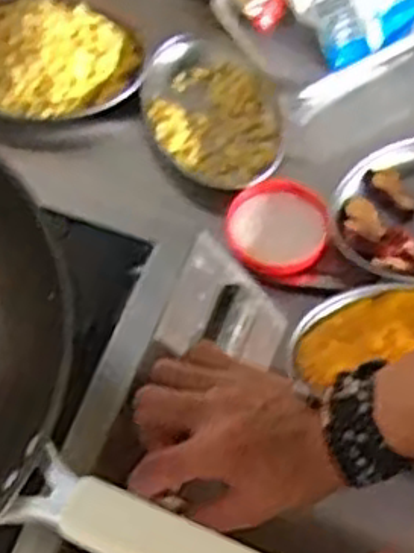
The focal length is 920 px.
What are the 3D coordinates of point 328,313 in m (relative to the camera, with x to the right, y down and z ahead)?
(0.094, 0.029, 0.716)

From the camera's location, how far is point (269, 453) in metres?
0.511

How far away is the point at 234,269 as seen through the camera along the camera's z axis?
2.052 ft

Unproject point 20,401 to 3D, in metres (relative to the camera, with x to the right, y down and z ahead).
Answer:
(-0.103, 0.069, 0.507)

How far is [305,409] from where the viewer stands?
0.524m

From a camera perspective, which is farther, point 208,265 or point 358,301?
point 358,301

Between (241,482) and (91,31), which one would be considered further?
(91,31)

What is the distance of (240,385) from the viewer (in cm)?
53.8

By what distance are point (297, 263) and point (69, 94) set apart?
0.800 feet

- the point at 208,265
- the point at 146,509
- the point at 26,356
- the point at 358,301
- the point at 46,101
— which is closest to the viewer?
the point at 146,509

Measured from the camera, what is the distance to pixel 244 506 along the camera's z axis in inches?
20.43

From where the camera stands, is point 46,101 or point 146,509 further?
point 46,101

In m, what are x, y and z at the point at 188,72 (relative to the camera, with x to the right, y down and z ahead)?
(-0.016, -0.177, 0.837)

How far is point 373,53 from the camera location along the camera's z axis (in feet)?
2.708

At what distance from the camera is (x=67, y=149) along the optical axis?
84.2 cm

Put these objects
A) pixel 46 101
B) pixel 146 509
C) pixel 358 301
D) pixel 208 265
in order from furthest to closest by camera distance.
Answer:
pixel 46 101
pixel 358 301
pixel 208 265
pixel 146 509

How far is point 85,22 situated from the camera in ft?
2.695

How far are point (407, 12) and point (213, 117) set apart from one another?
19.9 centimetres

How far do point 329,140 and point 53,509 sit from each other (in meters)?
0.593

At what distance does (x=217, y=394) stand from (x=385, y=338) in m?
0.207

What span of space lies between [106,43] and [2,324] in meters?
0.377

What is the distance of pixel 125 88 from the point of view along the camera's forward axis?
810 millimetres

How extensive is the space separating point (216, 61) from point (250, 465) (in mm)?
433
